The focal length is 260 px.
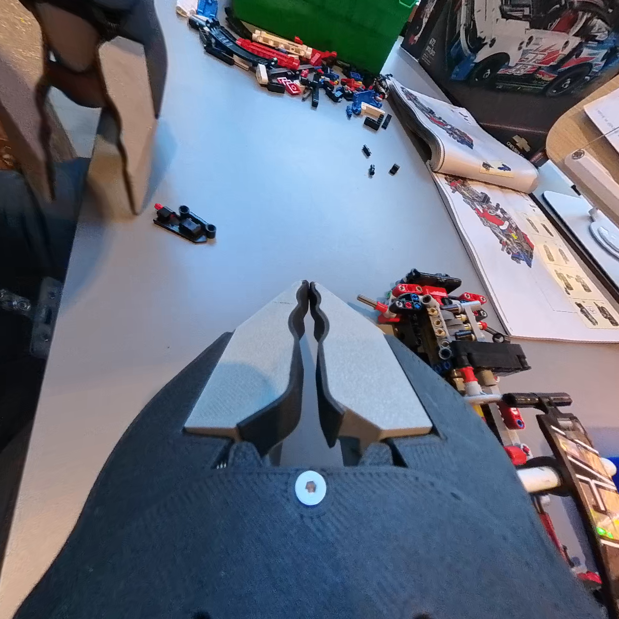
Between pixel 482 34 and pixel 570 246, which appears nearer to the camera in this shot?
pixel 570 246

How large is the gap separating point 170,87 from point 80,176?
0.166 meters

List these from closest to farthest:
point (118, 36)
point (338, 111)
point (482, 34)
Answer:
1. point (118, 36)
2. point (338, 111)
3. point (482, 34)

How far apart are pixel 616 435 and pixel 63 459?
0.395 m

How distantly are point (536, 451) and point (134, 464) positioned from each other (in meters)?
0.259

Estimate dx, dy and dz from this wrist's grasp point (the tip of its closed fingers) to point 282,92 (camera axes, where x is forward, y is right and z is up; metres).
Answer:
(0.193, -0.036, 0.275)

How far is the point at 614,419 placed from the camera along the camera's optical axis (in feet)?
0.768

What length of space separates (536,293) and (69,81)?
17.97 inches

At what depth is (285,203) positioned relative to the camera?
0.804 feet

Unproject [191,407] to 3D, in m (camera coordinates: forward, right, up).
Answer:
(0.069, -0.031, -0.026)

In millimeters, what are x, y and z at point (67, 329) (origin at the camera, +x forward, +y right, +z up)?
(143, -133, -11)

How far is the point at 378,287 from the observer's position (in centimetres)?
22.9

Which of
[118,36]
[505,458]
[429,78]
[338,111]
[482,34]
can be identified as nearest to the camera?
[505,458]

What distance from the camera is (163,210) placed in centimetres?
19.0

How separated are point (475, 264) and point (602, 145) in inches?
10.71

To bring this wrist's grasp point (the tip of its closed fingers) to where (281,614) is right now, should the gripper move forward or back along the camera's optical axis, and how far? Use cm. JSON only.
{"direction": "back", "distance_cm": 11.6}

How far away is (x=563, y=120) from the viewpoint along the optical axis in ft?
1.228

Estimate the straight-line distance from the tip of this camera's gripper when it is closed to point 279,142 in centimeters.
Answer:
22.5

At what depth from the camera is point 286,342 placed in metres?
0.091

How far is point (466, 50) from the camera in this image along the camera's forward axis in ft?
1.739

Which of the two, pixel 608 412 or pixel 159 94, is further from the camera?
pixel 608 412

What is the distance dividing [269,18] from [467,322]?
0.564 meters

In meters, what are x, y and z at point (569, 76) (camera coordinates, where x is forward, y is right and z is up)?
(0.412, 0.412, 0.369)

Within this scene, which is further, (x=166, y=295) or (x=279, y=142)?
(x=279, y=142)

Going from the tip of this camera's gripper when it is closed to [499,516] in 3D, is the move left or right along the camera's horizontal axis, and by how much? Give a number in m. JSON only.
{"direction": "right", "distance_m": 0.037}

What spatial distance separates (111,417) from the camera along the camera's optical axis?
0.131m

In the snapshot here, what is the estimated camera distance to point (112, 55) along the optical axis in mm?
158
